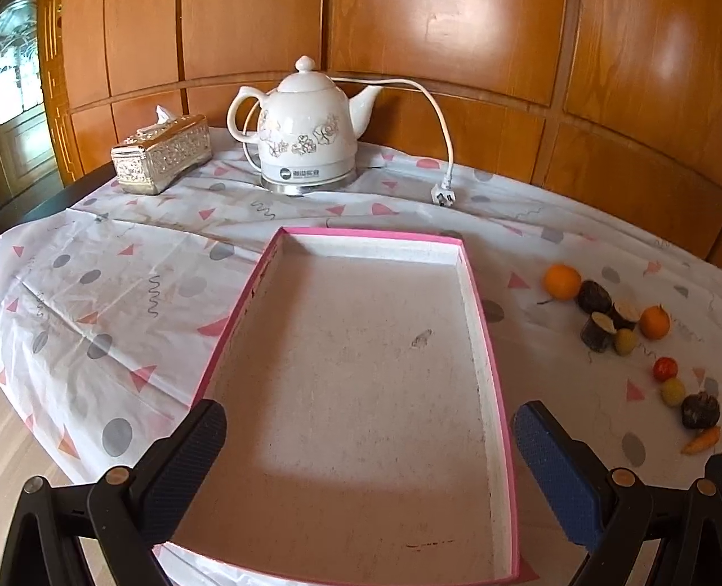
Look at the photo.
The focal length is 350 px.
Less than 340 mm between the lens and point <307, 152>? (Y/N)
N
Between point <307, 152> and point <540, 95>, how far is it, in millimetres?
approx 356 mm
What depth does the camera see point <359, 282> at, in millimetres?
Estimated at 323 mm.
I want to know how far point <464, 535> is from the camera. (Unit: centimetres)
Around 15.5 cm.
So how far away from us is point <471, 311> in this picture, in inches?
10.9 in from the camera.
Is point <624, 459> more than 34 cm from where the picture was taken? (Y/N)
N
